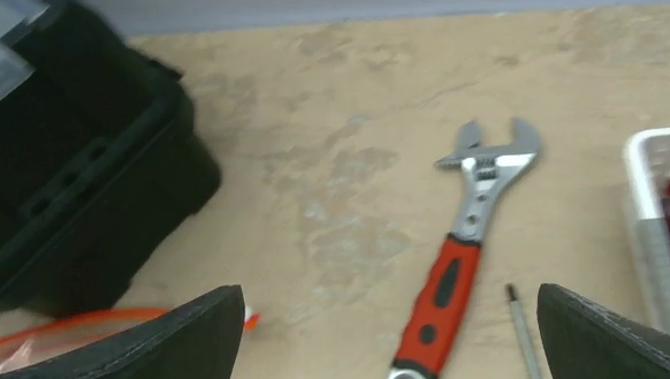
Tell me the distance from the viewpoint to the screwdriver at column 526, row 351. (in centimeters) ~33.5 cm.
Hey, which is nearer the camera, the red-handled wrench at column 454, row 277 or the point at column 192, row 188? The red-handled wrench at column 454, row 277.
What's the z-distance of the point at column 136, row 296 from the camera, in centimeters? ~44.5 cm.
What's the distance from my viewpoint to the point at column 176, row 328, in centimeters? ~10.6 cm.
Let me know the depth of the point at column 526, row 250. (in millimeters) ~372 mm.
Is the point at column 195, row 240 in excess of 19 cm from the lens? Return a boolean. True
